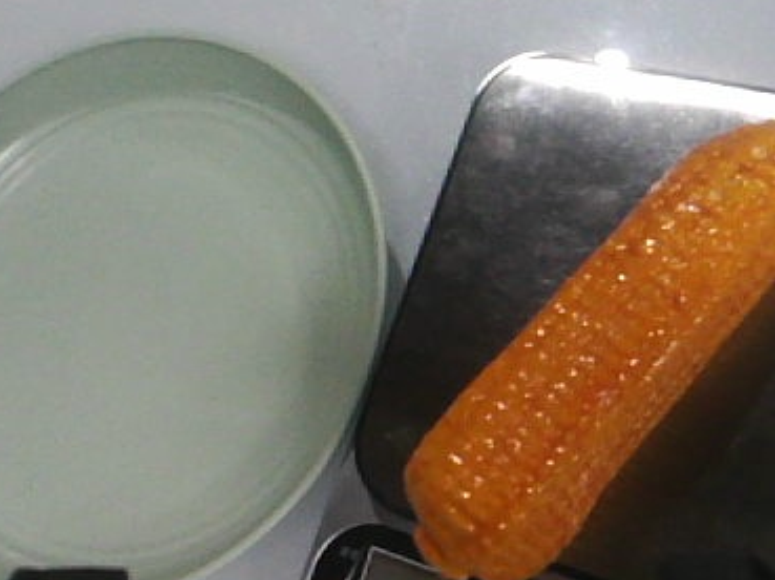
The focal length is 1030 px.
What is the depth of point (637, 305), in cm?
23.9
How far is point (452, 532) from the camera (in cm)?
24.1
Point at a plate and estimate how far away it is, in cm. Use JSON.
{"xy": [118, 322], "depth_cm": 35.8}
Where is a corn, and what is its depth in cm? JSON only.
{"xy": [507, 475], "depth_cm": 23.8}
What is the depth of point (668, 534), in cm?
26.3
